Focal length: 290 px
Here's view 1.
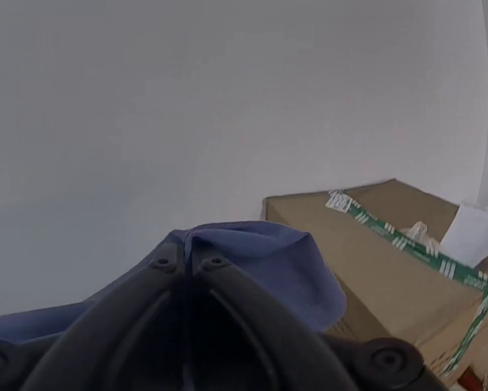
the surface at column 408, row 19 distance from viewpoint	88.0 centimeters
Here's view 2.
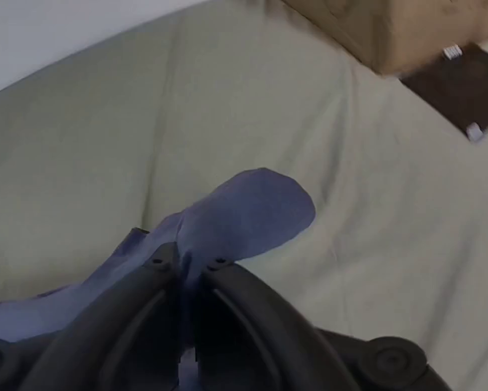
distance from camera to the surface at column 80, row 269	31.3 centimeters
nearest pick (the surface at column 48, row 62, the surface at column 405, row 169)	the surface at column 405, row 169
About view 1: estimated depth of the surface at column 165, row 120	72.4 centimeters
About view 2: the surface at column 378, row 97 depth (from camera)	39.8 centimeters
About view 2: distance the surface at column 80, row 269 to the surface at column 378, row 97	48.2 centimeters
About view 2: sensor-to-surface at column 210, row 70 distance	49.9 centimeters
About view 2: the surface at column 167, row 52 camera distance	57.6 centimeters
